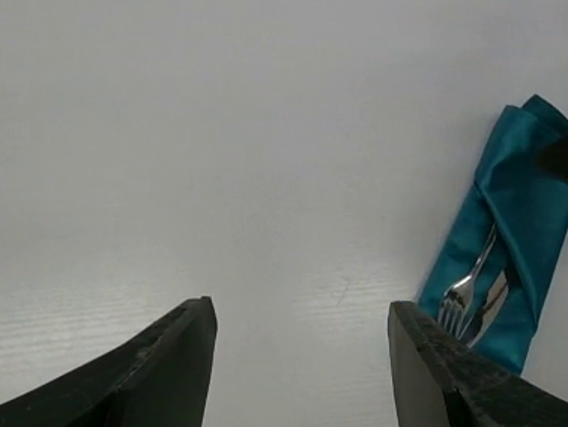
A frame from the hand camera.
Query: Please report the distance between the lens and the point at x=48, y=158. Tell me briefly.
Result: Maybe 16.9 in.
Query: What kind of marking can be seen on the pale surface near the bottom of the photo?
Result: Faint, thin lines run across the pale surface.
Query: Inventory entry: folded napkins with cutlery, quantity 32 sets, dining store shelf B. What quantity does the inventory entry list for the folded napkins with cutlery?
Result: The entry lists 32 sets.
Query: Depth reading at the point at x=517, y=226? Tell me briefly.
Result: 17.6 in or so.
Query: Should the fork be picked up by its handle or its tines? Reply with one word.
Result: Handle
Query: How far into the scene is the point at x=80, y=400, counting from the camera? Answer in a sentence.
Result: That's 3.3 in.
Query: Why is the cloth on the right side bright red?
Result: It isn't red; it's teal.
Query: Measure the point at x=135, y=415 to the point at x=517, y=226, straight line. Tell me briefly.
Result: roughly 16.4 in
